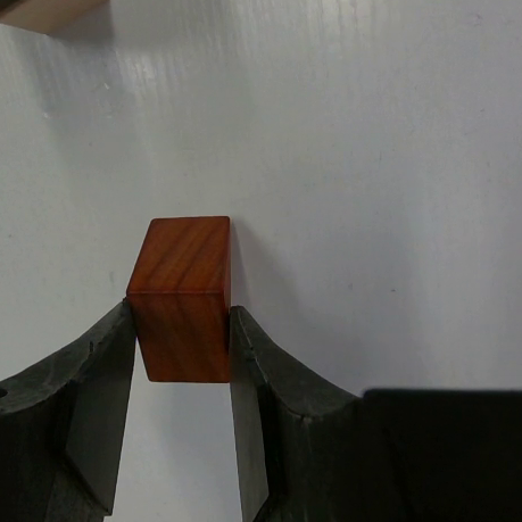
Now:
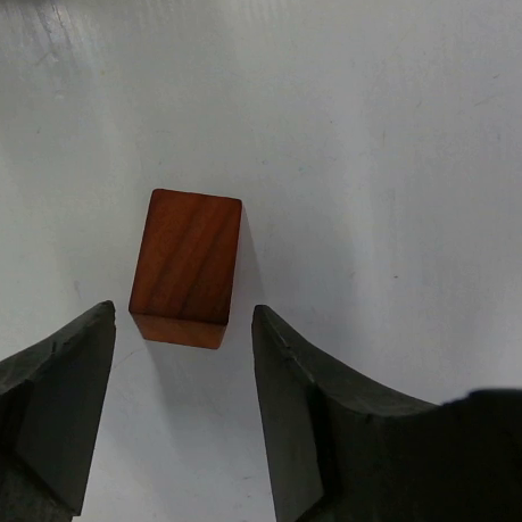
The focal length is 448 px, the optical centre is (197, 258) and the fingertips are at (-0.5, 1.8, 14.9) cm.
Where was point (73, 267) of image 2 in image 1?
[109, 260]
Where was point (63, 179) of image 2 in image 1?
[107, 184]
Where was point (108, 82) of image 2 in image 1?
[147, 106]
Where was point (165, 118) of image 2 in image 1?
[191, 137]
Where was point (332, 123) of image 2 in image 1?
[332, 147]
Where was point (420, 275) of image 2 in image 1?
[416, 290]
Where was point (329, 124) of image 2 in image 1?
[329, 148]
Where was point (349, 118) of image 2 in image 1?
[347, 143]
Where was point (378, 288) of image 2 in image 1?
[375, 300]
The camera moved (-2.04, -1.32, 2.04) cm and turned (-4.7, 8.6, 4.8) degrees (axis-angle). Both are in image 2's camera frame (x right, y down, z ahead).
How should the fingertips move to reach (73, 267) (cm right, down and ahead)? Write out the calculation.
In image 1: (109, 260)
Lens distortion: small
Corrected for the turn = (109, 260) rotated by (4.7, -8.6, -4.8) degrees = (35, 233)
Shift in x = 35 - 73 = -38 px
Pixels from centre = 35 - 197 = -162 px
Depth = (focal length · move right - pixels from centre · move ahead) / shift = (448 · (-2.04) - (-162) · 2.04) / (-38) = (-913.92 - (-330.48)) / (-38) = -583.44 / (-38) = 15.4 cm
Right of the camera = (x - centre x) · depth / focal length = (73 - 197) · 15.4 / 448 = -4.3 cm
Down from the camera = (y - centre y) · depth / focal length = (267 - 258) · 15.4 / 448 = 0.3 cm
Offset = (right, down, depth) - fingertips = (-4.3, 0.3, 15.4) - (-0.5, 1.8, 14.9) = (-3.8, -1.5, 0.5) cm
If I closed now, would that point be between the fingertips? maybe
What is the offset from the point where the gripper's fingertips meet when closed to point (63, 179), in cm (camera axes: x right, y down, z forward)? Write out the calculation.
In image 1: (107, 184)
Lens distortion: small
Corrected for the turn = (107, 184) rotated by (4.7, -8.6, -4.8) degrees = (24, 153)
Shift in x = 24 - 63 = -39 px
Pixels from centre = 24 - 197 = -173 px
Depth = (focal length · move right - pixels from centre · move ahead) / shift = (448 · (-2.04) - (-173) · 2.04) / (-39) = (-913.92 - (-352.92)) / (-39) = -561 / (-39) = 14.4 cm
Right of the camera = (x - centre x) · depth / focal length = (63 - 197) · 14.4 / 448 = -4.3 cm
Down from the camera = (y - centre y) · depth / focal length = (179 - 258) · 14.4 / 448 = -2.5 cm
Offset = (right, down, depth) - fingertips = (-4.3, -2.5, 14.4) - (-0.5, 1.8, 14.9) = (-3.8, -4.3, -0.5) cm
If I closed now, would that point be between the fingertips? no
